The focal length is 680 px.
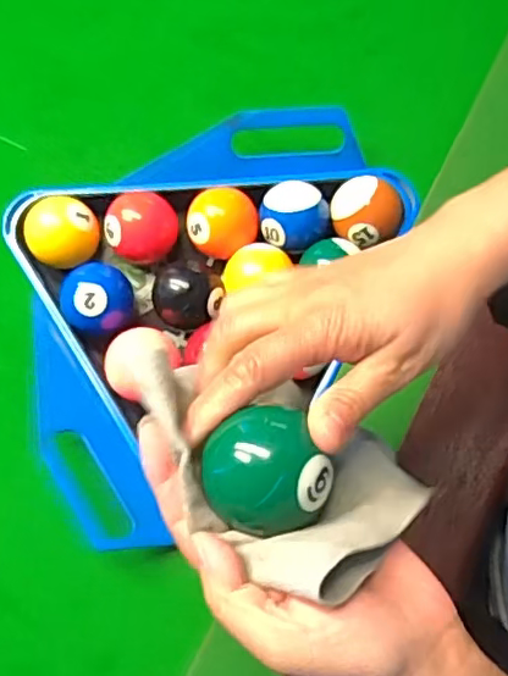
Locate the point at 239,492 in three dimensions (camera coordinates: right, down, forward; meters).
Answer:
(-0.006, 0.063, 0.274)

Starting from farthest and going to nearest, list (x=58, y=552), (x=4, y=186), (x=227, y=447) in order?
(x=4, y=186) > (x=58, y=552) > (x=227, y=447)

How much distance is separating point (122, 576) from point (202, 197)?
0.300m

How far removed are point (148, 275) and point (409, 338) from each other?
32.6cm

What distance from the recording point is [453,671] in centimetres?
25.0

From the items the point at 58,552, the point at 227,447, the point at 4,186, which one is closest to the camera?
the point at 227,447

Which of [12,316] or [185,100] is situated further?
[185,100]

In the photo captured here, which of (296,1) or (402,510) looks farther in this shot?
(296,1)

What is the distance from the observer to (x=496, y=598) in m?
0.488

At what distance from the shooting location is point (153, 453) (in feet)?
0.927

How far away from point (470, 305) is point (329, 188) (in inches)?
10.95

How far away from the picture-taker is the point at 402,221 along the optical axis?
0.531m

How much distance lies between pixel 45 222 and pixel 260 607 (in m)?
0.383

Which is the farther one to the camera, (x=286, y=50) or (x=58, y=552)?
(x=286, y=50)

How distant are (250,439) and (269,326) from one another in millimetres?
51

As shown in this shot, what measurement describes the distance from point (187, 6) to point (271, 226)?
24.9cm

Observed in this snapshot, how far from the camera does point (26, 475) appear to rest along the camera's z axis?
21.24 inches

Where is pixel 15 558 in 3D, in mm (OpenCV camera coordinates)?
(-182, 168, 519)

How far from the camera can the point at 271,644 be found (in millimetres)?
241

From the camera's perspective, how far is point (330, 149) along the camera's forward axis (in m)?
0.571

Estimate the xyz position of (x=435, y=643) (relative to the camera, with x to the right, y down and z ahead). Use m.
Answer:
(0.070, 0.118, 0.254)

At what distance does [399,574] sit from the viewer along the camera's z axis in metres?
0.278

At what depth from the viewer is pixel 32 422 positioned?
0.550 meters
